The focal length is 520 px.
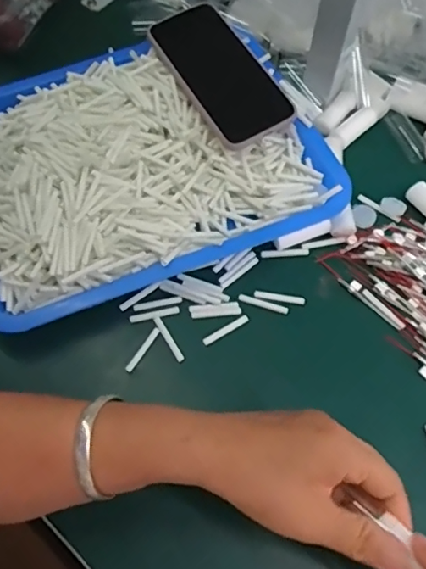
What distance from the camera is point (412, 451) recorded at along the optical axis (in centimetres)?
40.0

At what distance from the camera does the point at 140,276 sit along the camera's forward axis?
416 millimetres

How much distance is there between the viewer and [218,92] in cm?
54.8

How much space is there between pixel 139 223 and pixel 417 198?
24.6 cm

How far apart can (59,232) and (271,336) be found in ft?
0.615

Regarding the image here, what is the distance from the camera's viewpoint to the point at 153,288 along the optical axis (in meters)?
0.435

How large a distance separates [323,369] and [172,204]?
182 millimetres

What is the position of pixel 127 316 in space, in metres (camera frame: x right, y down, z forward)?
(-0.070, 0.025, 0.429)

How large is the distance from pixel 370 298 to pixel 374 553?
0.639 feet

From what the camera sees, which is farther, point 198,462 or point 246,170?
point 246,170

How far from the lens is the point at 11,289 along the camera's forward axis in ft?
1.338

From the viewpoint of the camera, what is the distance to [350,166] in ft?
1.609

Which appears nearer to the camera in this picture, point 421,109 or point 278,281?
point 278,281

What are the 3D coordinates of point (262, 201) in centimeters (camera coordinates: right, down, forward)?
(4.3, -7.3, 45.6)

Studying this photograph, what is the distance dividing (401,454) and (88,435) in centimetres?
22.3

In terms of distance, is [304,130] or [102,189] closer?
[102,189]

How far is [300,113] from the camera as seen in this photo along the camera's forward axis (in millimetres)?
471

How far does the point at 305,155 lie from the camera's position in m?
0.473

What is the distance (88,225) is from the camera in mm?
408

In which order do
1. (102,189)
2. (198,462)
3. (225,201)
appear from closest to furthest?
(198,462) < (102,189) < (225,201)

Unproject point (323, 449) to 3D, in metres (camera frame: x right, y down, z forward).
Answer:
(0.060, 0.088, 0.308)

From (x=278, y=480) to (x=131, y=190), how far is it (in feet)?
0.808

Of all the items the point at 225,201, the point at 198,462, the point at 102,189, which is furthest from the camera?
the point at 225,201
